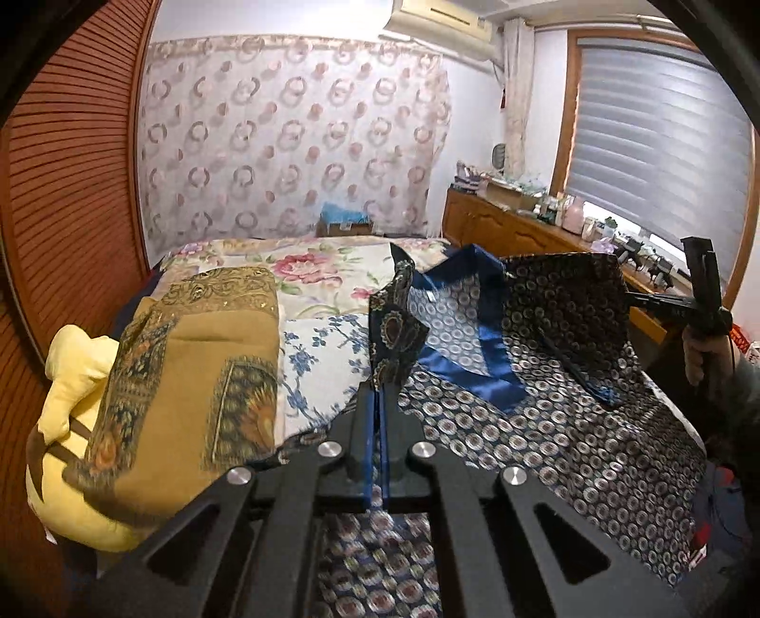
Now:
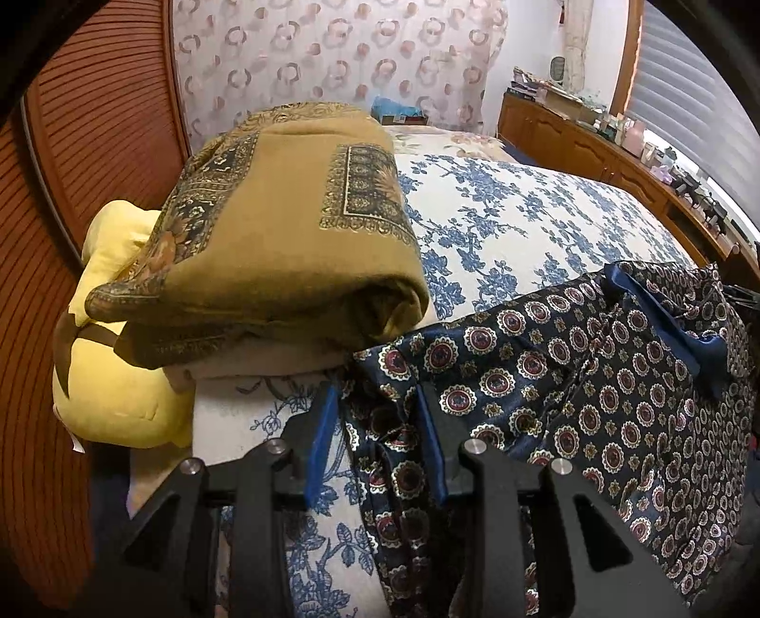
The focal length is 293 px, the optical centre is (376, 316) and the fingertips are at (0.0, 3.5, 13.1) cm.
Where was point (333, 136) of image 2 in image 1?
[225, 344]
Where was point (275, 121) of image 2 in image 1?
[190, 298]
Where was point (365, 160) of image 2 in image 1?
[237, 390]
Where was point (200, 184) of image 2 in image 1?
[126, 389]
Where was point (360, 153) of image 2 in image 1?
[237, 378]
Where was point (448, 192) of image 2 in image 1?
[340, 367]
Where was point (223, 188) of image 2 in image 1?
[143, 397]
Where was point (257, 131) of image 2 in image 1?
[170, 322]
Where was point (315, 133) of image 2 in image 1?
[211, 340]
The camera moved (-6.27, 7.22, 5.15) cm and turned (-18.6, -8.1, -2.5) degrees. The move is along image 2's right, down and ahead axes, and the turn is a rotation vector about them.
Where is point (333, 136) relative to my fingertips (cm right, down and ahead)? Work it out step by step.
Match in image 1: (225, 344)
Lens distortion: too large to triangulate
Depth: about 17.5 cm
Right of the camera: about -3.0 cm
Down from the camera: about -12.5 cm
Offset = (right, down, depth) - fingertips = (-3.0, -12.5, 17.5) - (0.0, 3.5, 13.1) = (-3.0, -16.0, 4.4) cm
Would closing now pinch that exact spot? no
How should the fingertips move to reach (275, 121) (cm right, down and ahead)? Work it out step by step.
Match in image 1: (190, 298)
Lens distortion: too large to triangulate
Depth: about 23.1 cm
Right of the camera: about -10.0 cm
Down from the camera: about -19.3 cm
Offset = (right, down, depth) - fingertips = (-10.0, -19.3, 23.1) - (0.0, 3.5, 13.1) = (-10.0, -22.8, 10.0) cm
Would closing now pinch that exact spot? no
